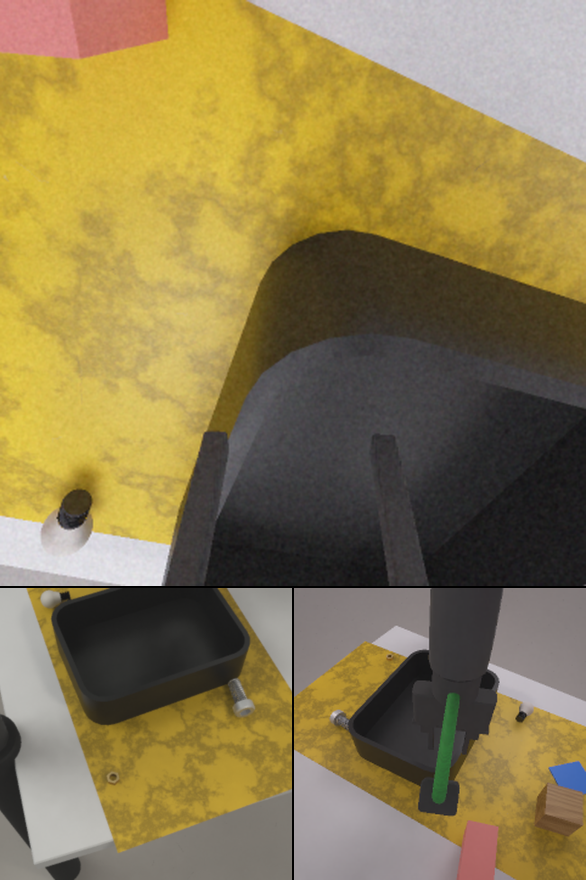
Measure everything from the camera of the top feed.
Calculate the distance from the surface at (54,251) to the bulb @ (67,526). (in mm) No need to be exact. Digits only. 180
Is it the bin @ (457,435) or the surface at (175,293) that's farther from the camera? bin @ (457,435)
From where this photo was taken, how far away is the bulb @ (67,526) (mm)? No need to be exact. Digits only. 253
